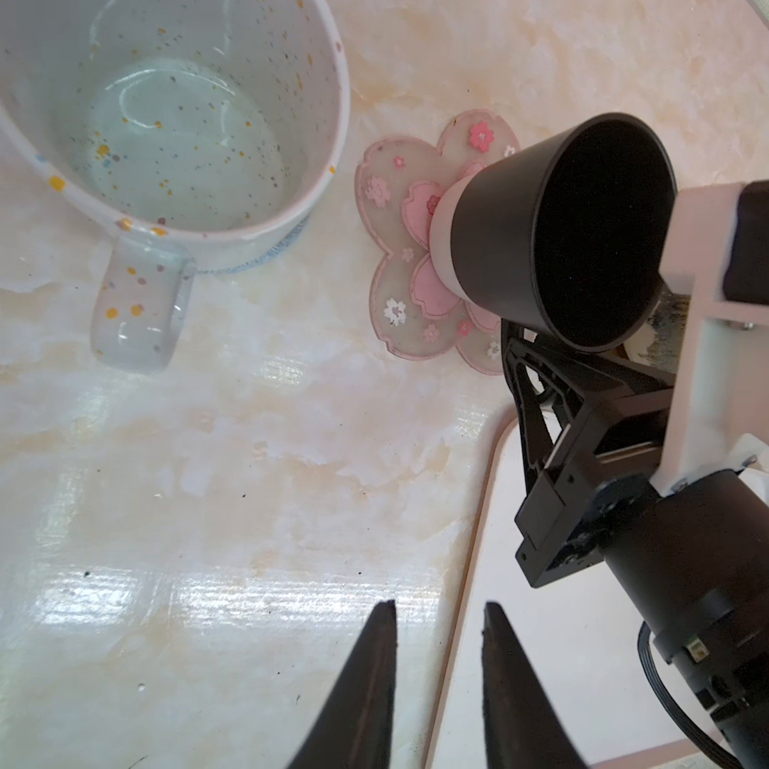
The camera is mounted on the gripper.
### What's the forward offset of the white mug at (172, 107) from the fingertips along the tool axis in millimetres?
162 millimetres

### To aim straight at the white mug at (172, 107), how far up or down in the end effector's frame should the gripper travel in millimetres?
up by 102 millimetres

### What left-right shift would put the TCP in line with the white mug at (172, 107) in millimetres?
left by 116 millimetres

